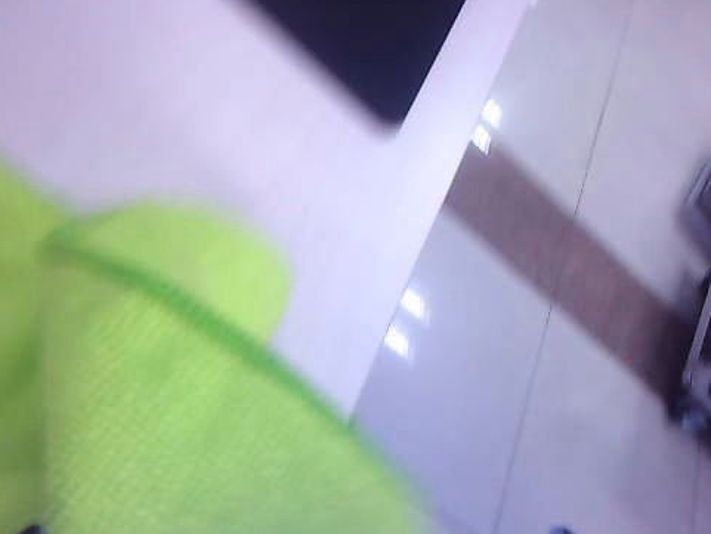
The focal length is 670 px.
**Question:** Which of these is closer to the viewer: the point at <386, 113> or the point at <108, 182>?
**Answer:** The point at <108, 182>

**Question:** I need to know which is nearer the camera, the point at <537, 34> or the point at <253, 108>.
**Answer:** The point at <253, 108>

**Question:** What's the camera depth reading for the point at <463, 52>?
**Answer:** About 481 mm

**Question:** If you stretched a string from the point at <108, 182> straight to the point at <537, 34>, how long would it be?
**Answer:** About 1978 mm

